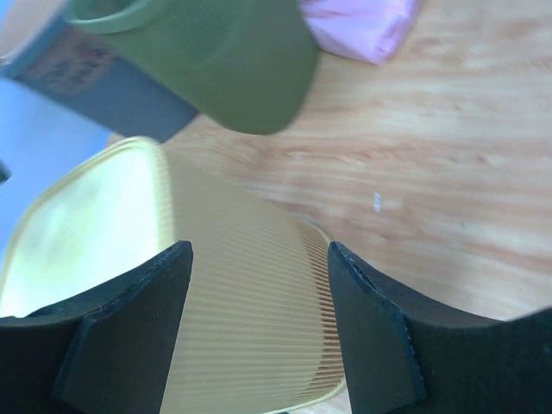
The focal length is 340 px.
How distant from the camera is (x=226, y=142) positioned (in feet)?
2.106

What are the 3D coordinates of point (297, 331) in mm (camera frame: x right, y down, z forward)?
(21, 110, 290)

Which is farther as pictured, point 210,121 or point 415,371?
point 210,121

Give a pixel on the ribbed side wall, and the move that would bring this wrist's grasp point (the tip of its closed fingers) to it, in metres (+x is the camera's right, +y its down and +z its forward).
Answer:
(233, 302), offset (-0.021, 0.047, 0.080)

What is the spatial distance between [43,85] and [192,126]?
266 millimetres

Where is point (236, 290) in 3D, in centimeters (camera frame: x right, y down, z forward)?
(-2.6, 6.0, 23.5)

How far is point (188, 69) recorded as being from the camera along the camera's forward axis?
41.4 cm

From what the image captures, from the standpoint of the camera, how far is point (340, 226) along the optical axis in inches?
18.59

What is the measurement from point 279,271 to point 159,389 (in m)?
0.190

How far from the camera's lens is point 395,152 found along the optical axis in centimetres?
46.9

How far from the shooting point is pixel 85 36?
0.507 metres

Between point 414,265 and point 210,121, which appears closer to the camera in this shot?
point 414,265

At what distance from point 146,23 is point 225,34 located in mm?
89

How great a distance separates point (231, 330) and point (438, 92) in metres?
0.430

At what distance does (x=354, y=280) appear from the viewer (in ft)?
0.334

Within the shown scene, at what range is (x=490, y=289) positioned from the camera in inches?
14.24

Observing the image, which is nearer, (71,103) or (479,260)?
(479,260)

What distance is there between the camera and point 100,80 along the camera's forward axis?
22.41 inches
